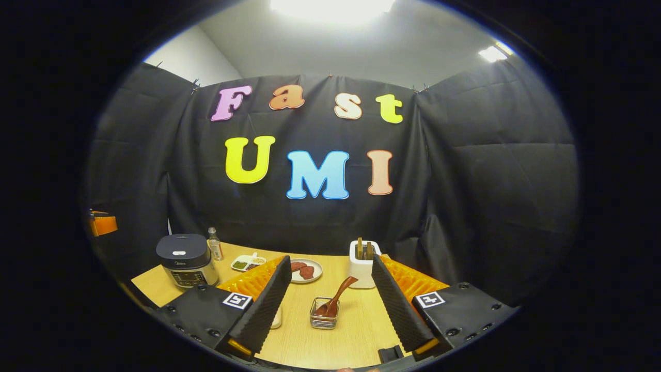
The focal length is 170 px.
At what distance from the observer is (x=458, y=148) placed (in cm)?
72.9

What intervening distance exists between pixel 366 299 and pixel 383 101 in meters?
1.355

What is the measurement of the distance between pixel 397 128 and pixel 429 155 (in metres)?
0.313

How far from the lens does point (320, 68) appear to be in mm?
1033

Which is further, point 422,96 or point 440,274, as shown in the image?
point 422,96

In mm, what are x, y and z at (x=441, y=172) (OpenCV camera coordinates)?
(700, -127, 885)

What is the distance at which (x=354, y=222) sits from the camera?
3.172 feet

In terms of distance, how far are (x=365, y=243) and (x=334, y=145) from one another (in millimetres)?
645

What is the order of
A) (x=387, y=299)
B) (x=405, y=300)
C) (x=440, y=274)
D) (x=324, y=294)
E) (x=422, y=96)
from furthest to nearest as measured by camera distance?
(x=422, y=96), (x=440, y=274), (x=324, y=294), (x=387, y=299), (x=405, y=300)

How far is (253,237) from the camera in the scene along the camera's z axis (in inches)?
34.83

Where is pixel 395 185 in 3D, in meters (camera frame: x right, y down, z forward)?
(0.408, -0.034, 1.014)

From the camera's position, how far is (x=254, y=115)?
0.861m

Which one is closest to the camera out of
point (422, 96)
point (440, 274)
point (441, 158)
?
point (440, 274)

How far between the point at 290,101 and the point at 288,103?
26 millimetres

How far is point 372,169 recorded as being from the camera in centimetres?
98.6

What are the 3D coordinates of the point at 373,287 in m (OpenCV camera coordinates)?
(0.160, 0.425, 0.519)

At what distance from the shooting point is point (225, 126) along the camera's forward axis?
82.4cm

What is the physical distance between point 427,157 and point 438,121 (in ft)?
1.034

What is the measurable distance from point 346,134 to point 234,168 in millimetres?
713

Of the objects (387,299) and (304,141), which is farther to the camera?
(304,141)

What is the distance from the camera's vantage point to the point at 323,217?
940mm

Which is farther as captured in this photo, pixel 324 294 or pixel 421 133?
pixel 421 133

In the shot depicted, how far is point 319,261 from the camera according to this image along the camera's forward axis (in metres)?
0.760
